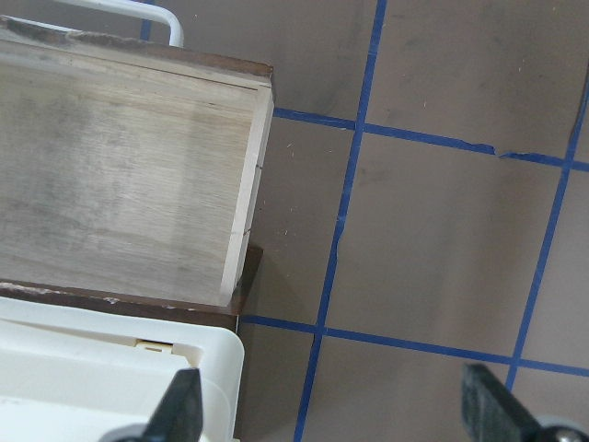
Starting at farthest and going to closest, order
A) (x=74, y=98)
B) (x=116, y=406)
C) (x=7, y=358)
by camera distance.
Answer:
1. (x=74, y=98)
2. (x=7, y=358)
3. (x=116, y=406)

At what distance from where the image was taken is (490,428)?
124mm

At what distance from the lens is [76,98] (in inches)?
13.80

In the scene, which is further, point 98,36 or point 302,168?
point 302,168

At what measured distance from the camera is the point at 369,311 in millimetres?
499

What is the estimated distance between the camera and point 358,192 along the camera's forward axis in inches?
18.88

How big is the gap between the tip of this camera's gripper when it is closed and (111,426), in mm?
102

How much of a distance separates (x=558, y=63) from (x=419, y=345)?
34.9 cm

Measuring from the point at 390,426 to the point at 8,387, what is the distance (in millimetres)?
442

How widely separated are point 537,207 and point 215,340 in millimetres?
402

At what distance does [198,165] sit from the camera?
35.5 centimetres

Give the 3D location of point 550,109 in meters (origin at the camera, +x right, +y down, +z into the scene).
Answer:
(0.280, -0.124, 0.468)

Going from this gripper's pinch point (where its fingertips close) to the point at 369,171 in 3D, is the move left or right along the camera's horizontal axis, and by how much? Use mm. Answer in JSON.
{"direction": "right", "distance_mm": 70}

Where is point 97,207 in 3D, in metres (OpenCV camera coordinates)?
(-0.166, -0.012, 0.356)

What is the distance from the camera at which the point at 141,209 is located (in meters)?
0.357

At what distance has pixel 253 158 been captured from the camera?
30.9 centimetres

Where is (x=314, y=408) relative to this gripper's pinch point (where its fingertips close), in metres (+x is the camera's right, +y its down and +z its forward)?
(0.010, 0.166, 0.355)

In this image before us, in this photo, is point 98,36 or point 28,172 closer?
point 98,36

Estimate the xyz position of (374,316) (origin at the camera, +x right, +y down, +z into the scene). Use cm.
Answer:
(9.2, 11.0, 50.0)

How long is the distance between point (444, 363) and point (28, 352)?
0.438 metres

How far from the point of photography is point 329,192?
0.479 metres

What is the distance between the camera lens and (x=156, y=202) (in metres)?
0.357

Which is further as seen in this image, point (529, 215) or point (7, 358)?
point (529, 215)

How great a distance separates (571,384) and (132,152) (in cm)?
55.6

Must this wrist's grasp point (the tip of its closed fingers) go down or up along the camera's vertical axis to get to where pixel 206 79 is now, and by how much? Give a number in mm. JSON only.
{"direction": "up", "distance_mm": 162}

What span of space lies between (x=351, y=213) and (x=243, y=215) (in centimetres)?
19.9

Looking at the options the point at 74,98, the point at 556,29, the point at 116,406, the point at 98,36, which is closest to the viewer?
the point at 116,406
